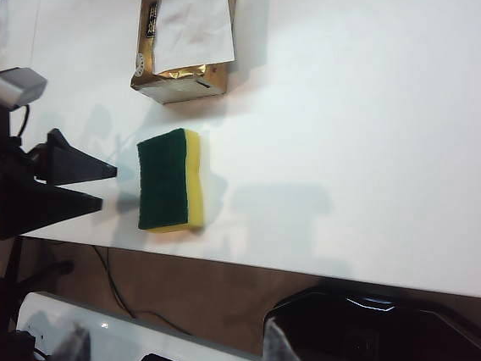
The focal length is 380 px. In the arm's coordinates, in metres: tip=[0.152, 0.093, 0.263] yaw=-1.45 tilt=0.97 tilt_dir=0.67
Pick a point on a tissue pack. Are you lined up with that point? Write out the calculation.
Tissue pack: at (196, 81)
Where the gripper would land if lowered vertically: (409, 293)
Offset right in the image: about -0.167 m
Offset up in the image: about 0.198 m
Image right, in the arm's axes = (cos(yaw), sin(yaw)) = (cos(-1.45), sin(-1.45)) = (0.121, -0.993)
Image up, in the arm's axes = (-sin(yaw), cos(yaw)) = (0.993, 0.121)
Move = offset right * image right + offset up * image up = -0.167 * (0.121, -0.993) + 0.198 * (0.993, 0.121) = (0.176, 0.190) m
Goal = tip + move = (0.152, 0.093) + (0.176, 0.190) = (0.328, 0.283) m
Distance to move = sqrt(0.176^2 + 0.190^2) = 0.259 m
Lined up (within 0.02 m)? 0.259 >= 0.02, so no
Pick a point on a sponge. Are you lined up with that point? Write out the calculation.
Sponge: at (169, 156)
Where the gripper would land if lowered vertically: (409, 293)
Offset right in the image: about -0.215 m
Offset up in the image: about 0.131 m
Image right, in the arm's axes = (cos(yaw), sin(yaw)) = (cos(-1.45), sin(-1.45)) = (0.121, -0.993)
Image up, in the arm's axes = (-sin(yaw), cos(yaw)) = (0.993, 0.121)
Move = offset right * image right + offset up * image up = -0.215 * (0.121, -0.993) + 0.131 * (0.993, 0.121) = (0.104, 0.229) m
Goal = tip + move = (0.152, 0.093) + (0.104, 0.229) = (0.256, 0.322) m
Distance to move = sqrt(0.104^2 + 0.229^2) = 0.252 m
Lined up (within 0.02 m)? 0.252 >= 0.02, so no
